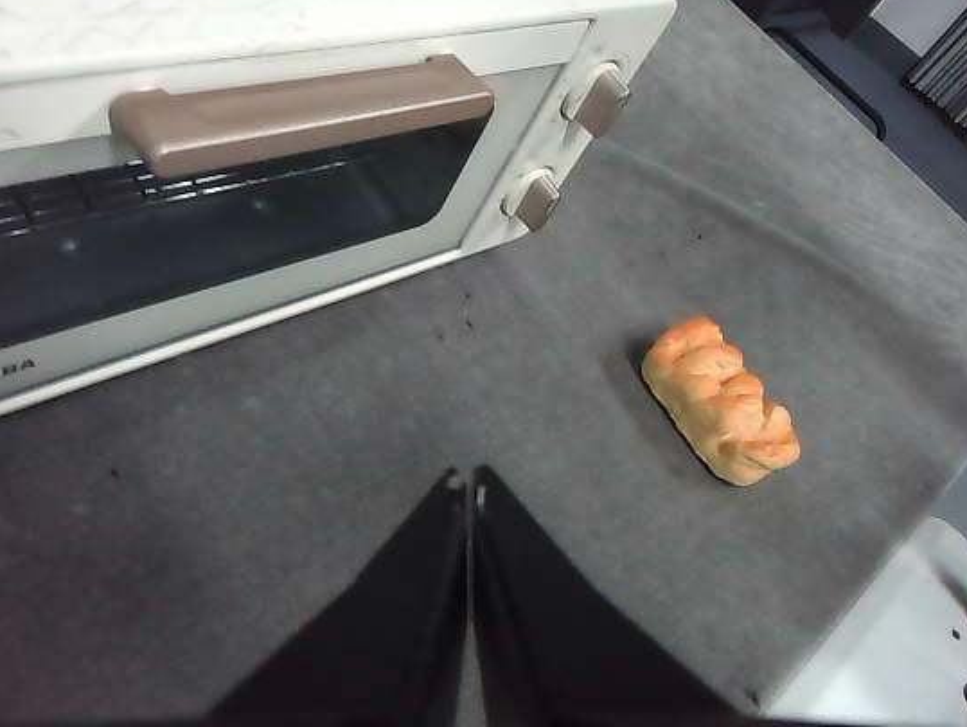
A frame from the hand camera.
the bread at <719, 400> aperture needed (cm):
6.0
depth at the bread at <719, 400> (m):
0.488
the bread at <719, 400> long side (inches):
4.1
